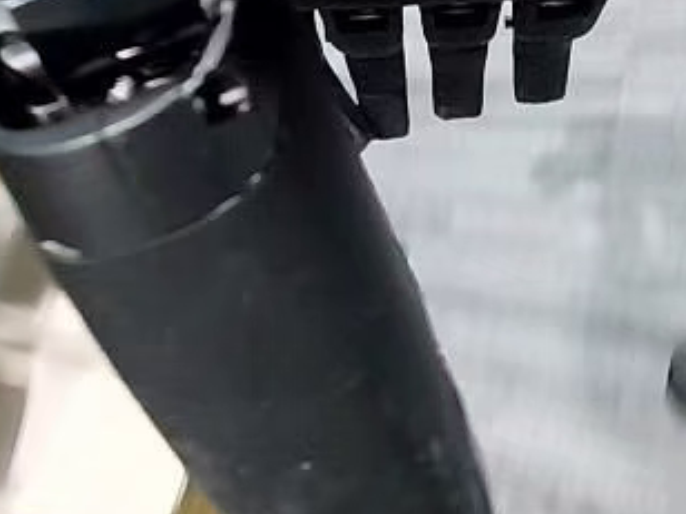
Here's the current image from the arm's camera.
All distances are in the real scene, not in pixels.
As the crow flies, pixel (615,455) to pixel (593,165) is 10.0 inches.
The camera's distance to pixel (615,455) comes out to 22.7 inches.
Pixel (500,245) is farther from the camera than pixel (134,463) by 10.6 inches.
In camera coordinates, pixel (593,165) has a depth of 24.3 inches.
